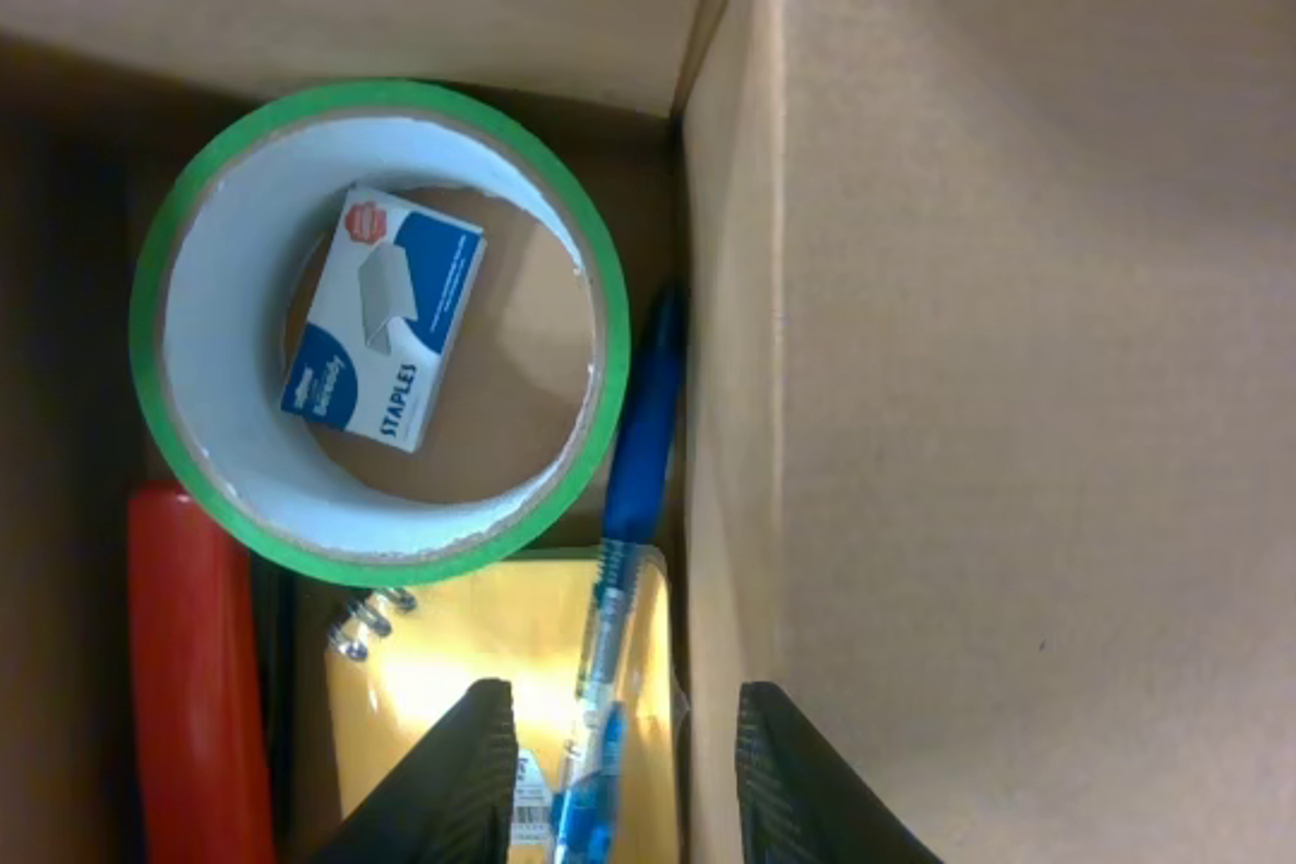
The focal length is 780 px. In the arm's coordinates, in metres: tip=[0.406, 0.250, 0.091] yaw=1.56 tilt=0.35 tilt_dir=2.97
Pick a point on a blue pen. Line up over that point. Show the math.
Blue pen: at (634, 519)
Where the gripper would land: (609, 563)
Gap right in the picture ≈ 0.006 m
Gap up in the picture ≈ 0.009 m
Picture right, in the arm's axes = (cos(yaw), sin(yaw)) = (cos(1.56), sin(1.56)) = (0.011, 1.000)
Picture up, in the arm's axes = (-sin(yaw), cos(yaw)) = (-1.000, 0.011)
Move = gap right × picture right + gap up × picture up = 0.006 × (0.011, 1.000) + 0.009 × (-1.000, 0.011) = (-0.009, 0.006) m
Goal = tip + move = (0.406, 0.250) + (-0.009, 0.006) = (0.397, 0.256) m
Distance to move = √((-0.009)² + 0.006²) = 0.011 m
Lined up to begin with (within 0.02 m)? 0.011 < 0.02, so yes
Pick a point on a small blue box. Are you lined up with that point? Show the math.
Small blue box: at (380, 318)
Where the gripper would land: (609, 563)
Gap right in the picture ≈ -0.050 m
Gap up in the picture ≈ 0.052 m
Picture right, in the arm's axes = (cos(yaw), sin(yaw)) = (cos(1.56), sin(1.56)) = (0.011, 1.000)
Picture up, in the arm's axes = (-sin(yaw), cos(yaw)) = (-1.000, 0.011)
Move = gap right × picture right + gap up × picture up = -0.050 × (0.011, 1.000) + 0.052 × (-1.000, 0.011) = (-0.053, -0.049) m
Goal = tip + move = (0.406, 0.250) + (-0.053, -0.049) = (0.353, 0.201) m
Distance to move = √((-0.053)² + (-0.049)²) = 0.072 m
Lined up (within 0.02 m)? 0.072 ≥ 0.02, so no
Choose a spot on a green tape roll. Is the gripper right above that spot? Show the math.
Green tape roll: at (553, 411)
Where the gripper would land: (609, 563)
Gap right in the picture ≈ -0.012 m
Gap up in the picture ≈ 0.031 m
Picture right, in the arm's axes = (cos(yaw), sin(yaw)) = (cos(1.56), sin(1.56)) = (0.011, 1.000)
Picture up, in the arm's axes = (-sin(yaw), cos(yaw)) = (-1.000, 0.011)
Move = gap right × picture right + gap up × picture up = -0.012 × (0.011, 1.000) + 0.031 × (-1.000, 0.011) = (-0.031, -0.012) m
Goal = tip + move = (0.406, 0.250) + (-0.031, -0.012) = (0.375, 0.238) m
Distance to move = √((-0.031)² + (-0.012)²) = 0.033 m
Lined up (within 0.02 m)? 0.033 ≥ 0.02, so no
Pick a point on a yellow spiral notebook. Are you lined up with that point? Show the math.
Yellow spiral notebook: at (433, 685)
Where the gripper would land: (609, 563)
Gap right in the picture ≈ -0.040 m
Gap up in the picture ≈ -0.030 m
Picture right, in the arm's axes = (cos(yaw), sin(yaw)) = (cos(1.56), sin(1.56)) = (0.011, 1.000)
Picture up, in the arm's axes = (-sin(yaw), cos(yaw)) = (-1.000, 0.011)
Move = gap right × picture right + gap up × picture up = -0.040 × (0.011, 1.000) + (-0.030) × (-1.000, 0.011) = (0.030, -0.040) m
Goal = tip + move = (0.406, 0.250) + (0.030, -0.040) = (0.436, 0.210) m
Distance to move = √(0.030² + (-0.040)²) = 0.050 m
Lined up (within 0.02 m)? 0.050 ≥ 0.02, so no
